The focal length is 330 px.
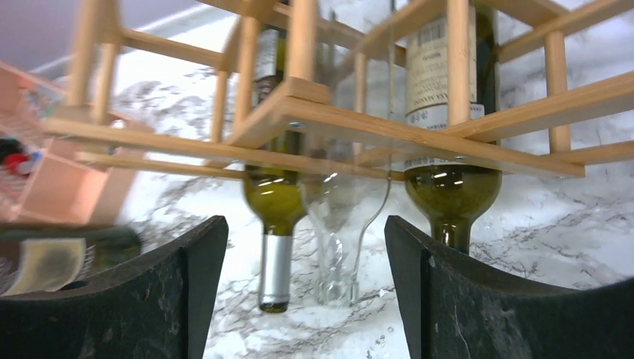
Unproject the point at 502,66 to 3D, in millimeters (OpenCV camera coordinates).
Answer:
(195, -122, 340)

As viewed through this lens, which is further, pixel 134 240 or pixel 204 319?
pixel 134 240

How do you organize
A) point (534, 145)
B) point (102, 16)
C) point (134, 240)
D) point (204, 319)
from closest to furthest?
point (204, 319) < point (102, 16) < point (534, 145) < point (134, 240)

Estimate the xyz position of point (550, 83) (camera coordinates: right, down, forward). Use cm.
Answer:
(17.7, -7.5, 24.5)

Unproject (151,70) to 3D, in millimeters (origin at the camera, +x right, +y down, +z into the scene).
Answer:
(-261, -173, 502)

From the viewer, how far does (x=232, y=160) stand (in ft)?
0.773

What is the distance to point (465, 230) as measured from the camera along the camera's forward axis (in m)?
0.247

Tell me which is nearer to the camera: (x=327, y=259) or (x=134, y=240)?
(x=327, y=259)

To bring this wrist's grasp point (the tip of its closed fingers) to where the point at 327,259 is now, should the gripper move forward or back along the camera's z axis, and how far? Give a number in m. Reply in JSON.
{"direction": "forward", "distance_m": 0.068}

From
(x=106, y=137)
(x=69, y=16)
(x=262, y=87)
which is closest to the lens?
(x=106, y=137)

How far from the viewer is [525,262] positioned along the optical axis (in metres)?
0.306

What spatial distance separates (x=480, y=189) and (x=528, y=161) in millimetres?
42

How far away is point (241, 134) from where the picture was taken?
0.206 metres

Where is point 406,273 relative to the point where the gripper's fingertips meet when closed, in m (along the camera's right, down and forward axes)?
(0.037, 0.014, -0.033)

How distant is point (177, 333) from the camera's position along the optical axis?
0.316 ft

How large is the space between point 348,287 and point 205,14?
0.462m

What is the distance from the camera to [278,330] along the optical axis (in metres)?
0.371

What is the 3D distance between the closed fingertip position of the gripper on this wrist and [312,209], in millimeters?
79

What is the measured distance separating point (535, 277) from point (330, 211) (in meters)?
0.221

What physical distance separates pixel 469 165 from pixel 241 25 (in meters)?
0.207

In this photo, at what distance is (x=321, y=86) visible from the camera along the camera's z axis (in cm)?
14.7

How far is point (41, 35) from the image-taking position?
527mm

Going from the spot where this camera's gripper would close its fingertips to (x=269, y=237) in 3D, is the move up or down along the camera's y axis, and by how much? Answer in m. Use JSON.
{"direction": "down", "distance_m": 0.031}

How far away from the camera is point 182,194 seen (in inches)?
17.48

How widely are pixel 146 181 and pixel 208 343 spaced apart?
9.50 inches

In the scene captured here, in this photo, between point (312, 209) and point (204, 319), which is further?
point (312, 209)

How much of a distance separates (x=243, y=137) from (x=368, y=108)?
121 mm
